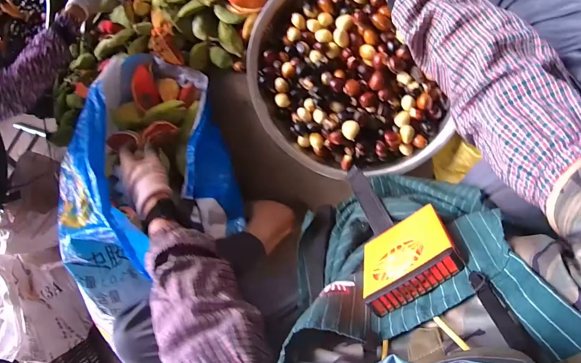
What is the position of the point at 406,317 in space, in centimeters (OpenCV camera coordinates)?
(8.6, 10.9, 24.7)

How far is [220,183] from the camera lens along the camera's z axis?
573 millimetres

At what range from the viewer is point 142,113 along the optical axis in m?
0.592

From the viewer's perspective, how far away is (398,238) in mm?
324

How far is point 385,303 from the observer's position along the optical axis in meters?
0.267

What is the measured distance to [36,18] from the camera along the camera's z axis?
64.2 centimetres

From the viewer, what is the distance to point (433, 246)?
0.270 m

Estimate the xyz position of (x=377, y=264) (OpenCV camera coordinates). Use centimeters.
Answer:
(7.9, 7.9, 30.9)

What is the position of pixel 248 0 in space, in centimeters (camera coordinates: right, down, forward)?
(-7.6, -28.8, 50.7)

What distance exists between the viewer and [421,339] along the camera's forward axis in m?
0.226

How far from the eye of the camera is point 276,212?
24.19 inches

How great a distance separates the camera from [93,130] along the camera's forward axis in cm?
51.6
